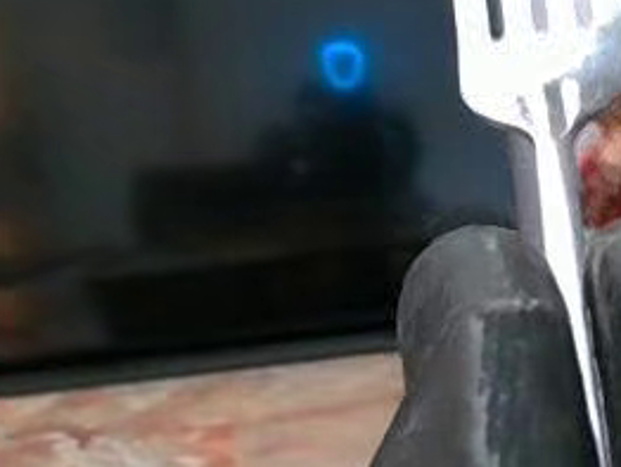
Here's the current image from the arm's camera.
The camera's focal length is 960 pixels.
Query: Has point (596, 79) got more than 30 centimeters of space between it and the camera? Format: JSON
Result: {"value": false}
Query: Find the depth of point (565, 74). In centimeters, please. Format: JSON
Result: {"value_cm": 11.3}
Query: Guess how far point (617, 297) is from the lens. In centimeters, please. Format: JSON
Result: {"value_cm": 7.8}
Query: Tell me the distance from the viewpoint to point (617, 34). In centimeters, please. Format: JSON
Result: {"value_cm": 11.5}
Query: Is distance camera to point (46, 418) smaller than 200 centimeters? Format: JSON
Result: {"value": true}
